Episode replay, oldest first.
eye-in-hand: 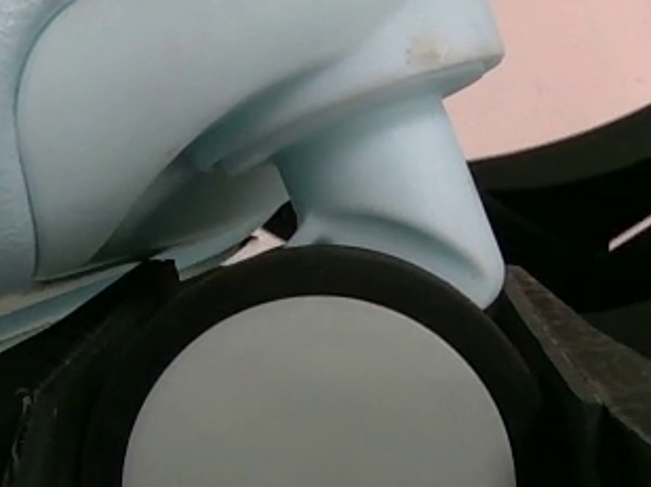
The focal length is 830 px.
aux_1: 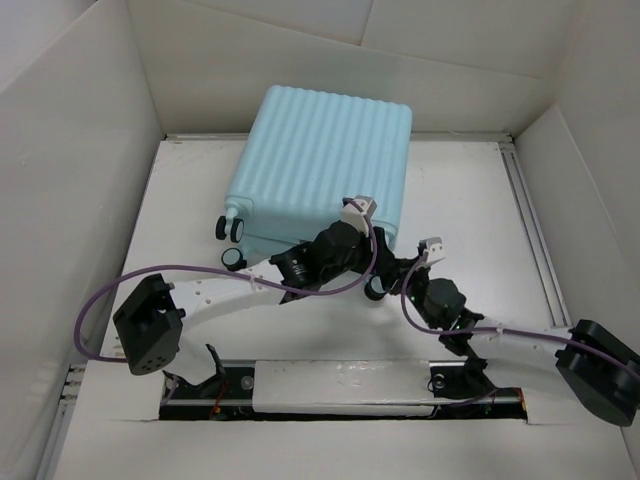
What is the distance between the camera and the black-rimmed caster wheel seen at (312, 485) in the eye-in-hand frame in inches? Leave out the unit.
4.0
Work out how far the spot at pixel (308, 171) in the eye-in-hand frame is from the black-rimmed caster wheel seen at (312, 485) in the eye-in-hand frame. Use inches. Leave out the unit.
1.6
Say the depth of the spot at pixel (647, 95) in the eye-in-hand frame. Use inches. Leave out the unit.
17.2
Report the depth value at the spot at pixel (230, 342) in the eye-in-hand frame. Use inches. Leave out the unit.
4.0
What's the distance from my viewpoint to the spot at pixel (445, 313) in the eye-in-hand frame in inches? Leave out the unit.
3.9
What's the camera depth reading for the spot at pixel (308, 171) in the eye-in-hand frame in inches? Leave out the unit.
4.4
